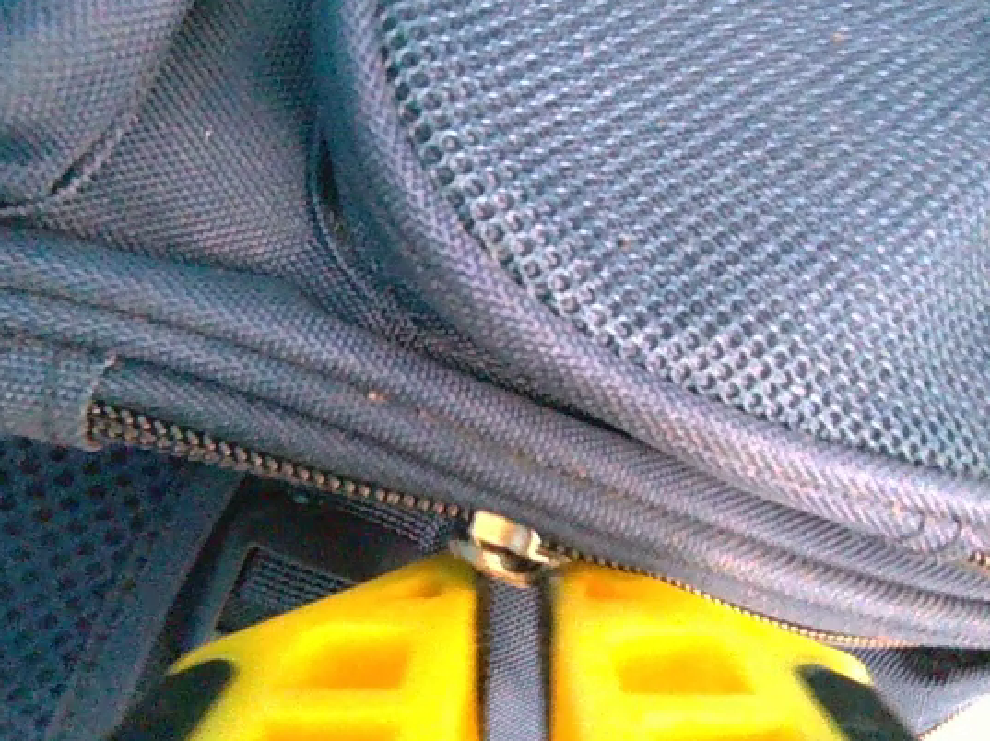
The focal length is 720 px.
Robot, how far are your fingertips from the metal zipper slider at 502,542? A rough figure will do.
The metal zipper slider at 502,542 is 2 cm away.
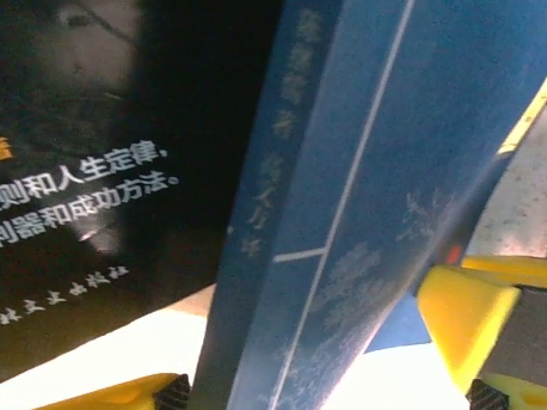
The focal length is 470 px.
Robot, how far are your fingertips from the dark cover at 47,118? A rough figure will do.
The dark cover at 47,118 is 7 cm away.
